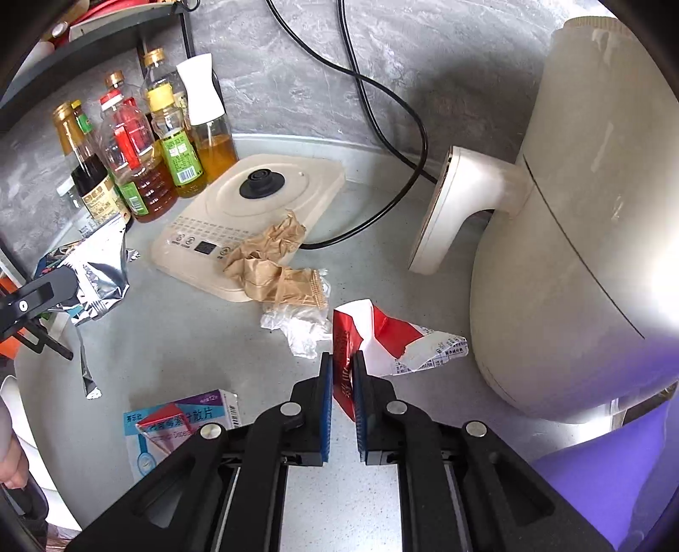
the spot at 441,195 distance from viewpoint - 145 millimeters
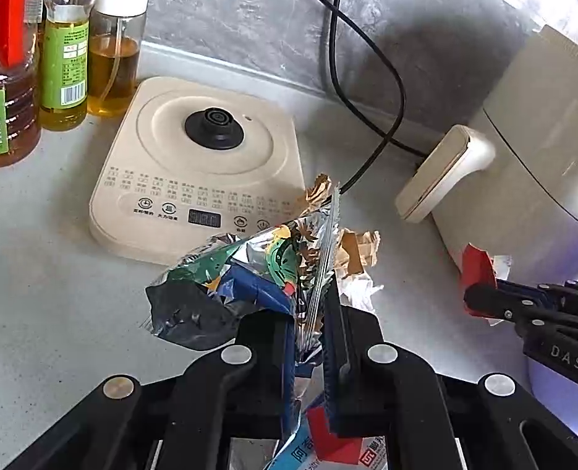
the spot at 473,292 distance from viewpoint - 228 millimeters
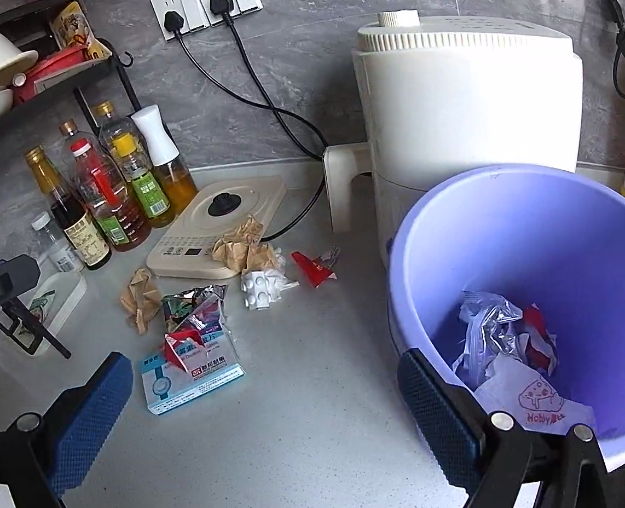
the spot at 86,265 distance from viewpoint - 514 millimeters
